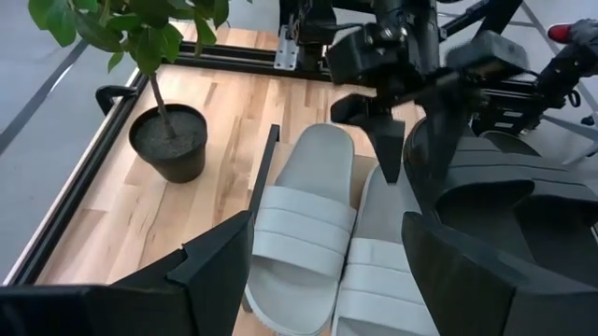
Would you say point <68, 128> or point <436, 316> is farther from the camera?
Point <68, 128>
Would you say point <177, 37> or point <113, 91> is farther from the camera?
Point <113, 91>
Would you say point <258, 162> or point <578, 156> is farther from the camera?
Point <578, 156>
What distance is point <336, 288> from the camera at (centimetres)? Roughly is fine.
About 30 cm
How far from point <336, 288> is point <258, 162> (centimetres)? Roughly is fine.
About 34 cm
